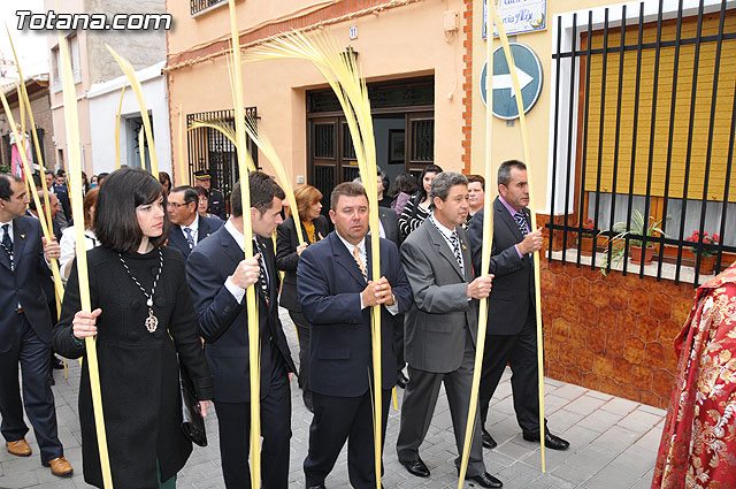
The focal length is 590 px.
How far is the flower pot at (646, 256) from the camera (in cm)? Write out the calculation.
Edge pixels: (630, 254), (653, 254)
True size ≈ 18.4 cm
Size in pixels = 653 − 630 = 23 px
Distance from the camera = focal length × true size ÷ size in pixels = 590 × 18.4 ÷ 23 = 472.0 cm
